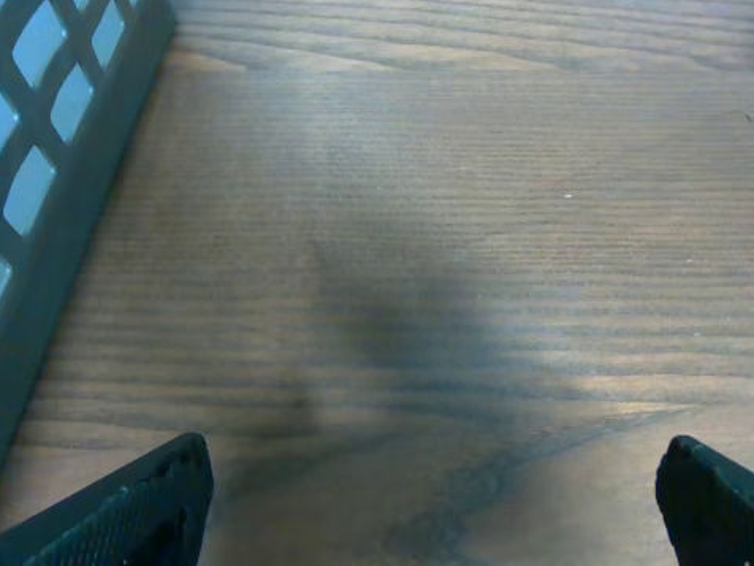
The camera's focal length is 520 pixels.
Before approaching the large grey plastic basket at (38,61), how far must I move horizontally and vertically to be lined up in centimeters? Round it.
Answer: 11 to the left; 6 up
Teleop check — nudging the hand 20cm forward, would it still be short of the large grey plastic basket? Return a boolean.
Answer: False
